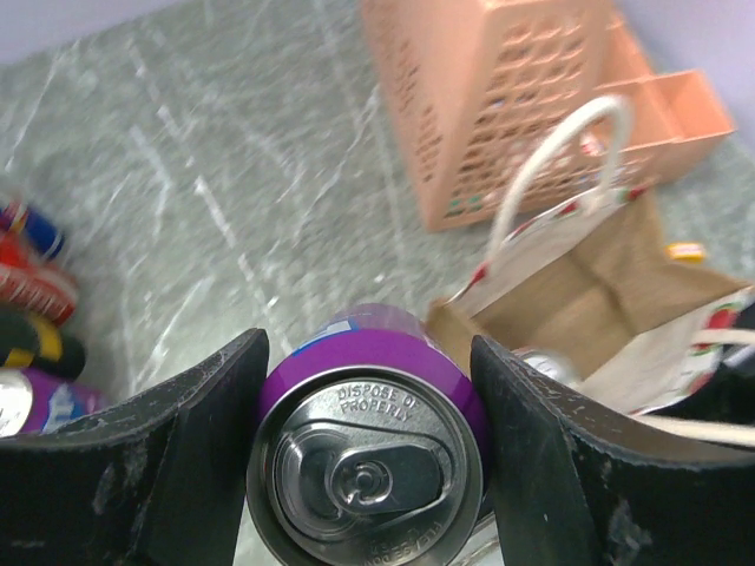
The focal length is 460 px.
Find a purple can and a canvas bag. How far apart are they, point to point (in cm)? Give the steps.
Purple can: pixel (366, 474), depth ≈ 9.8 cm
Canvas bag: pixel (583, 283), depth ≈ 48.8 cm
Gap in the image plane ≈ 22.6 cm
Depth gap = 48.8 - 9.8 = 39.0 cm
Straight-line distance = sqrt(gap in the image plane^2 + depth gap^2) = sqrt(22.6^2 + 39.0^2) = 45.1 cm
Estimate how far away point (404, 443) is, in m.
0.099
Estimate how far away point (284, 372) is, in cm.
11.4
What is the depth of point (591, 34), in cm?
29.5
